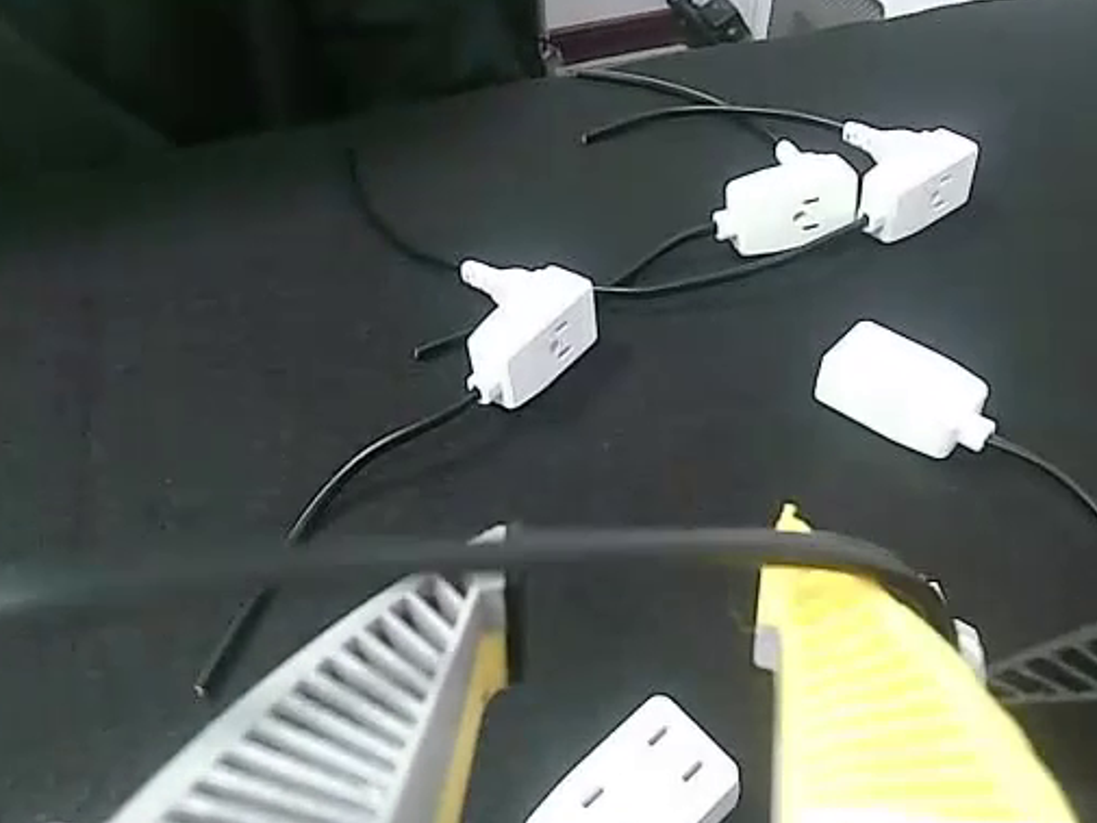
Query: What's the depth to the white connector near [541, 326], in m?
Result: Maybe 0.327 m.
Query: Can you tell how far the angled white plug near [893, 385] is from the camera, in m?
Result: Approximately 0.314 m.
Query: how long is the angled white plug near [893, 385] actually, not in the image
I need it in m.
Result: Roughly 0.057 m.
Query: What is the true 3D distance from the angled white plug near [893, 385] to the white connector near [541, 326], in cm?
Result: Estimated: 11.5 cm.
